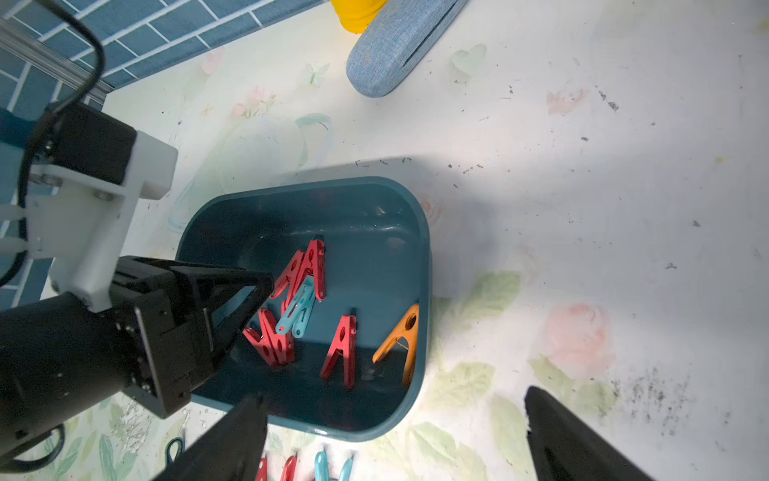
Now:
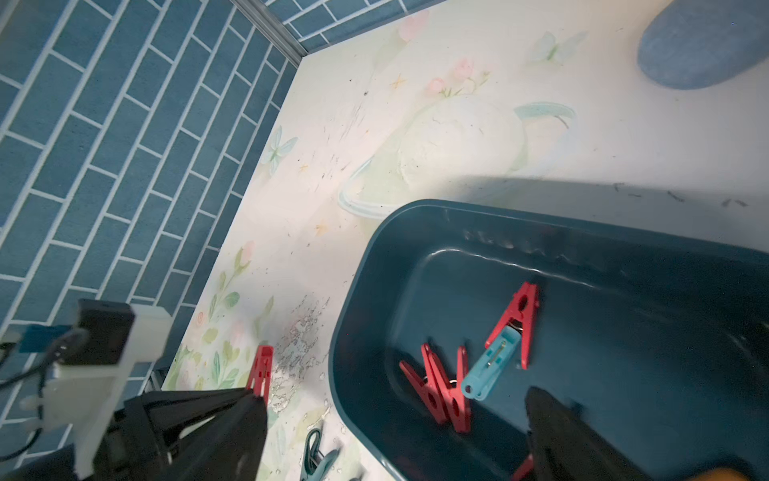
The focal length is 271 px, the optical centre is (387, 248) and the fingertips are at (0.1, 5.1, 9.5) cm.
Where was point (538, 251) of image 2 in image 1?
[316, 214]
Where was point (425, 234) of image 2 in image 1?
[237, 227]
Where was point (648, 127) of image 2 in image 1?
[366, 123]
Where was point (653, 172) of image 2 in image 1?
[372, 150]
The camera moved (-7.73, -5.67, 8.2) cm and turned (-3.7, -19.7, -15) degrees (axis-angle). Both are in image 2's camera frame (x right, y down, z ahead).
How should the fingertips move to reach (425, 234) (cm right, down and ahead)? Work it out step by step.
Match in image 1: (237, 227)
Lens distortion: small
Corrected for the turn = (237, 227) rotated by (3.7, 19.7, 15) degrees = (352, 190)
Shift in x = 352 - 425 = -73 px
Pixels from centre = 352 - 387 = -35 px
Depth = (focal length * move right - pixels from centre * move ahead) / shift = (271 * (-7.73) - (-35) * 8.2) / (-73) = (-2094.83 - (-287)) / (-73) = -1807.83 / (-73) = 24.8 cm
Right of the camera = (x - centre x) * depth / focal length = (425 - 387) * 24.8 / 271 = 3.5 cm
Down from the camera = (y - centre y) * depth / focal length = (234 - 248) * 24.8 / 271 = -1.3 cm
From the fingertips = (right, down, depth) - fingertips = (3.5, -1.3, 24.8) - (0.1, 5.1, 9.5) = (3.4, -6.4, 15.3) cm
Between the fingers? no
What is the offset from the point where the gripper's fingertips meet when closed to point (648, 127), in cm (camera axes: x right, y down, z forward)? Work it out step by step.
Match in image 1: (366, 123)
Lens distortion: small
Corrected for the turn = (366, 123) rotated by (3.7, 19.7, 15) degrees = (500, 105)
Shift in x = 500 - 648 = -148 px
Pixels from centre = 500 - 387 = 113 px
Depth = (focal length * move right - pixels from centre * move ahead) / shift = (271 * (-7.73) - 113 * 8.2) / (-148) = (-2094.83 - 926.6) / (-148) = -3021.43 / (-148) = 20.4 cm
Right of the camera ≈ 19.7 cm
Down from the camera ≈ -8.6 cm
From the fingertips = (right, down, depth) - fingertips = (19.7, -8.6, 20.4) - (0.1, 5.1, 9.5) = (19.6, -13.7, 10.9) cm
Between the fingers? no
